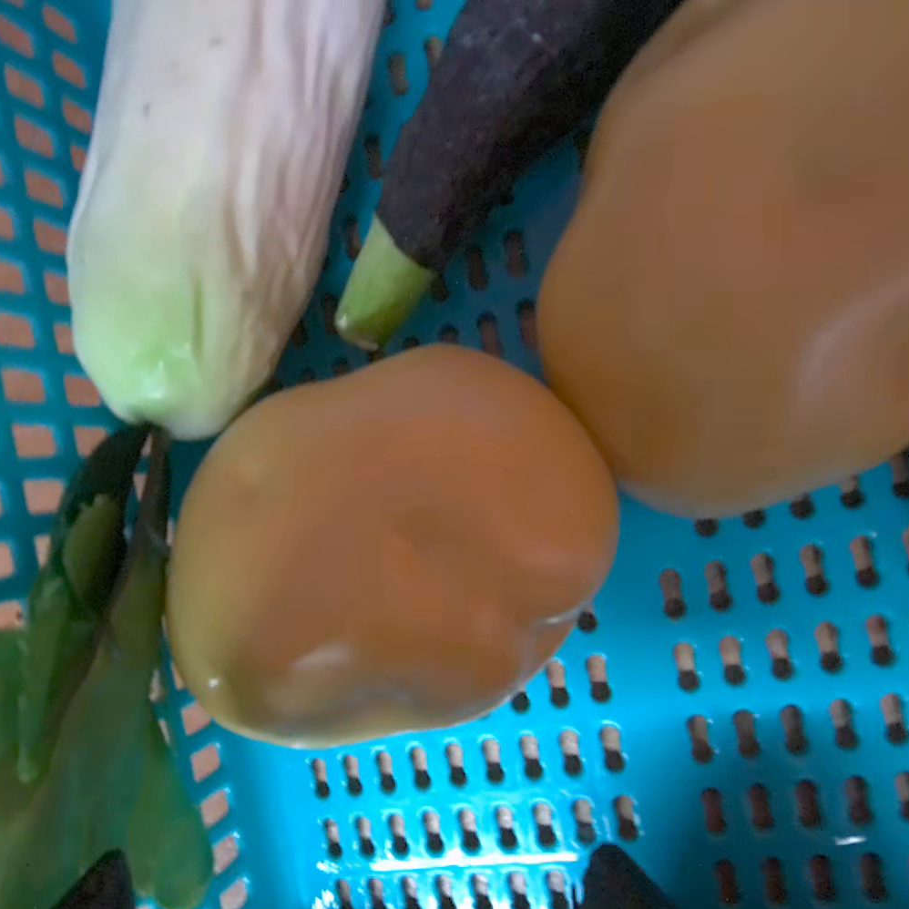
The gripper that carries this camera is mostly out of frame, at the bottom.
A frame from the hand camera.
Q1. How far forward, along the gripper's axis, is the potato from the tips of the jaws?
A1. Roughly 0.025 metres.

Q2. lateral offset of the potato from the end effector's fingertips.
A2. 0.006 metres to the right.

